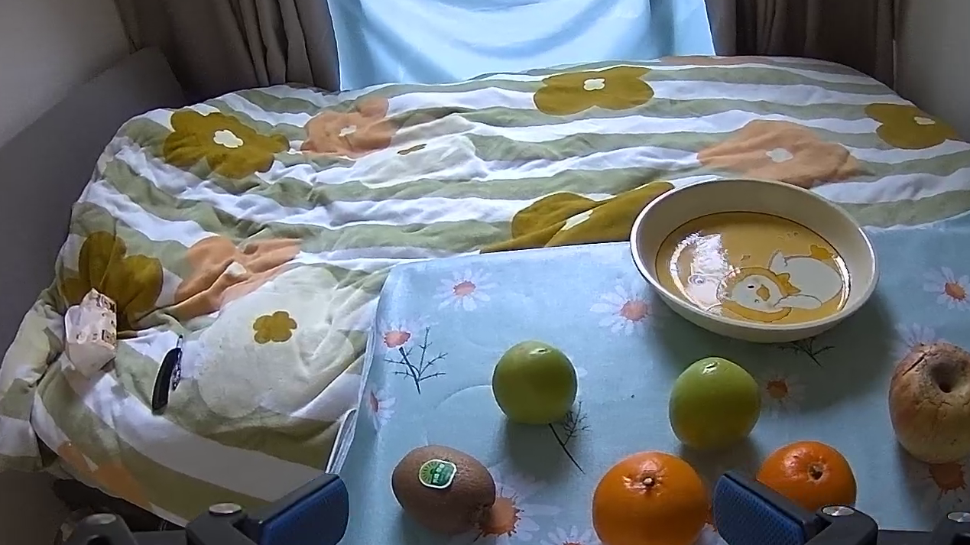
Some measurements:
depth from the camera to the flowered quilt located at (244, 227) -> approx. 101.4 centimetres
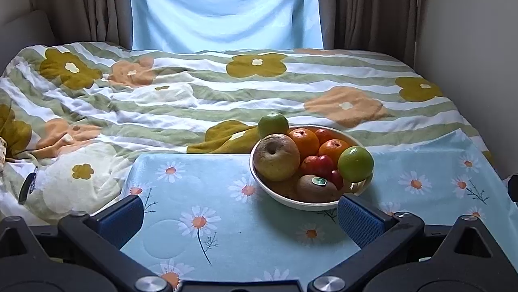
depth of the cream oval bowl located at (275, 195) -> approx. 41.6 centimetres
